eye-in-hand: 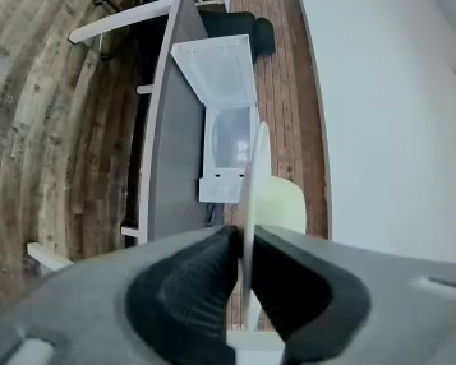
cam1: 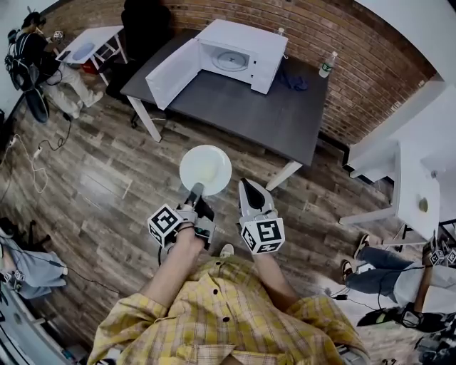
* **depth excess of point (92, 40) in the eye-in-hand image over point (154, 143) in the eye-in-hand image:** 35 centimetres
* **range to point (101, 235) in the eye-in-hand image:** 121 centimetres
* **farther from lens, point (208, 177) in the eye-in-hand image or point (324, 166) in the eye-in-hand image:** point (324, 166) in the eye-in-hand image
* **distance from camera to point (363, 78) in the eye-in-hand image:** 102 centimetres
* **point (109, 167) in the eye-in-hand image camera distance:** 125 centimetres
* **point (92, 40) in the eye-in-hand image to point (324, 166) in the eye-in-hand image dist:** 174 centimetres
